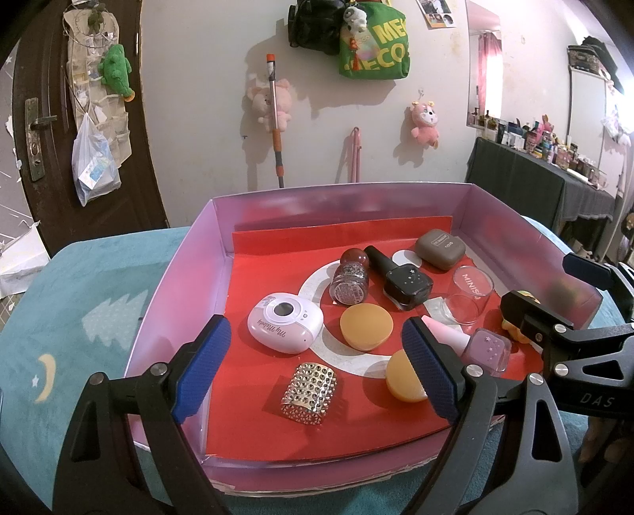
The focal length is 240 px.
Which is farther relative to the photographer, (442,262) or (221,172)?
(221,172)

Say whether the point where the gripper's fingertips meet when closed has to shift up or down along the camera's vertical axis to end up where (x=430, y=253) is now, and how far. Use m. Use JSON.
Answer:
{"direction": "up", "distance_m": 0.035}

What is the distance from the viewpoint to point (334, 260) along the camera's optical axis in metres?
0.243

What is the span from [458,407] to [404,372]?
0.249 ft

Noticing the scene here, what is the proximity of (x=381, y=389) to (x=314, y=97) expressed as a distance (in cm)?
115.2

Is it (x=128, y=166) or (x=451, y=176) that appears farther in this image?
(x=451, y=176)

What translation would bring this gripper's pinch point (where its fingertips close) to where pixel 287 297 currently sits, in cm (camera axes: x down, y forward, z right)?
(-0.3, 4.4, -2.0)

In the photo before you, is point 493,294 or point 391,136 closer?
point 493,294

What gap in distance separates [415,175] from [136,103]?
4.983 ft

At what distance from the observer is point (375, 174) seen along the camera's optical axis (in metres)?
1.220

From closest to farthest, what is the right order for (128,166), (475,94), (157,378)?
(157,378) → (128,166) → (475,94)

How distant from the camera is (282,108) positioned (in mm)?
901

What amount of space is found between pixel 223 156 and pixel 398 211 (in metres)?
1.069

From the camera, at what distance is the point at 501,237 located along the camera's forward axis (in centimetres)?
21.7

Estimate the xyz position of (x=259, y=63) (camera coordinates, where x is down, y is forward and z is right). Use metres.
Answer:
(-0.850, 0.835, -0.250)

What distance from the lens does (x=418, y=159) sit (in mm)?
1184

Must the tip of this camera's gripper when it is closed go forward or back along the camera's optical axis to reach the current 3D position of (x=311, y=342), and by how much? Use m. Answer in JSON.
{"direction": "forward", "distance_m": 0.025}

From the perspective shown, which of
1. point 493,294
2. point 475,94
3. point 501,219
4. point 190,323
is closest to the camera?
point 190,323

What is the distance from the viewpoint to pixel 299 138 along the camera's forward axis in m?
1.071

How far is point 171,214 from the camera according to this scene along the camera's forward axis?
1.211 m

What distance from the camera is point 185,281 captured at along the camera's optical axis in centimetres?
15.1

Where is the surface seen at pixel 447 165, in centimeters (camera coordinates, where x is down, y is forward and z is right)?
(-51.1, 121.7, 77.8)

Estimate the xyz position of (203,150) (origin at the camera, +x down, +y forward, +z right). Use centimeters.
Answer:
(-50.6, 104.1, -54.9)

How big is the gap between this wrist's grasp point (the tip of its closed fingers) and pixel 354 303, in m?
0.070

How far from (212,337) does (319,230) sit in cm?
17.4

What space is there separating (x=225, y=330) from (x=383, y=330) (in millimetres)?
104

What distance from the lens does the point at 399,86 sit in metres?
0.945
